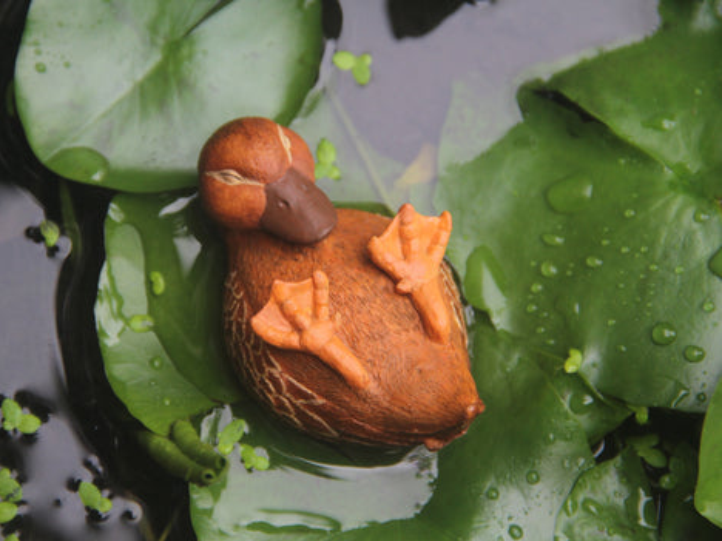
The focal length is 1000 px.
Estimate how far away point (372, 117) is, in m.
0.379
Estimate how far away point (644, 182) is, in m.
0.351
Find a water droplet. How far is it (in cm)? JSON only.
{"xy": [80, 164], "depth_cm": 34.3}
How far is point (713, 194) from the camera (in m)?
0.349
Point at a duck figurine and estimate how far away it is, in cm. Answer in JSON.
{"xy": [335, 299], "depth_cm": 30.9}
